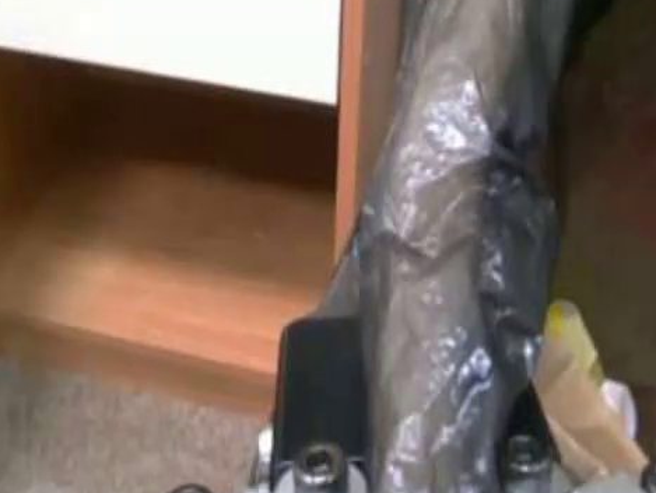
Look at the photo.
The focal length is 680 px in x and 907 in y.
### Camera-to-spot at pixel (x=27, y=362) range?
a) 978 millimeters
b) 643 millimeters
b) 643 millimeters

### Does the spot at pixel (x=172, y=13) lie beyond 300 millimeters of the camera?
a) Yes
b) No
a) Yes

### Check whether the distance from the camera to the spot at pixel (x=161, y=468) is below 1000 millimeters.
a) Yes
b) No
a) Yes

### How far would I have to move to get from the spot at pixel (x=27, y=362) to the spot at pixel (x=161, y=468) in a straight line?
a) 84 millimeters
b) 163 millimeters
b) 163 millimeters

